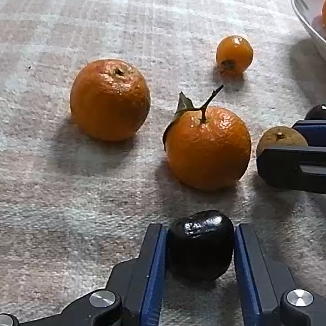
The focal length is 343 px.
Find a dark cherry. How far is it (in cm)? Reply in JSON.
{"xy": [200, 244], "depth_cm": 11.3}
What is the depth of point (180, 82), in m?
0.204
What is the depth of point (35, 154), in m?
0.140
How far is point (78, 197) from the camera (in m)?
0.132
